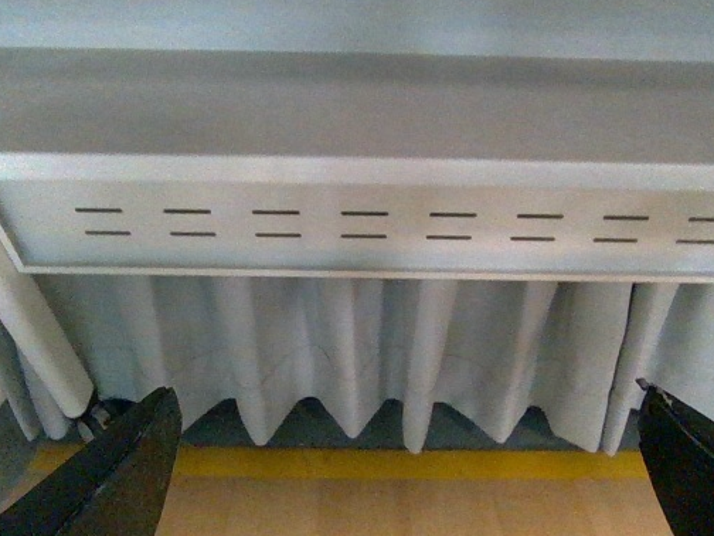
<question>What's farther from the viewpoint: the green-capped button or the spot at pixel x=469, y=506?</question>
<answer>No green-capped button in view, so I can't say.</answer>
